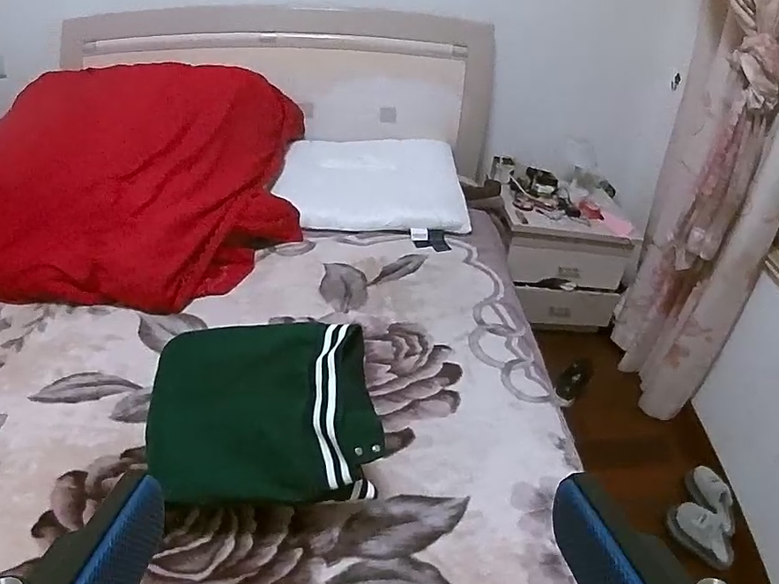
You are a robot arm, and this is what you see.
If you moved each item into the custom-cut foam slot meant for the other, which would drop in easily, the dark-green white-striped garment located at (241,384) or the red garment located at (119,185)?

The dark-green white-striped garment.

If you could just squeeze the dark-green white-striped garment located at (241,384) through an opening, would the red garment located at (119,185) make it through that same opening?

No.

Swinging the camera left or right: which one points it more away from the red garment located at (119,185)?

Right.

